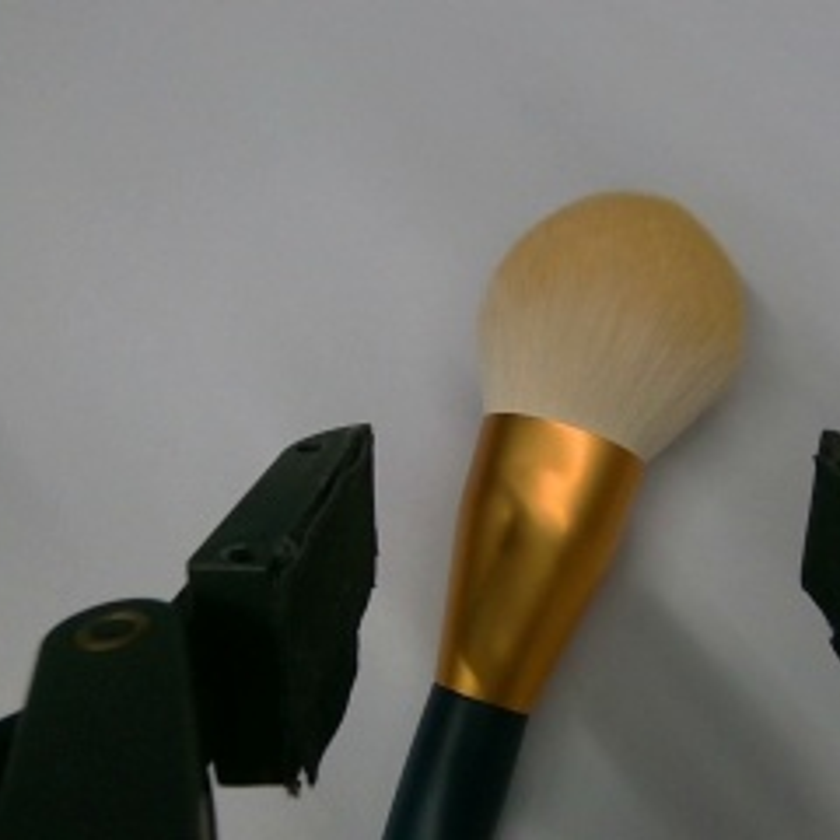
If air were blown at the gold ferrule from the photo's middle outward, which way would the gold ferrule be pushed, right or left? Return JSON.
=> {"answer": "right"}
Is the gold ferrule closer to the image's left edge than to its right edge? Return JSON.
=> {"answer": "no"}
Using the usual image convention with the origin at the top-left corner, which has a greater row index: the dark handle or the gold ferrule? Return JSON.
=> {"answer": "the dark handle"}
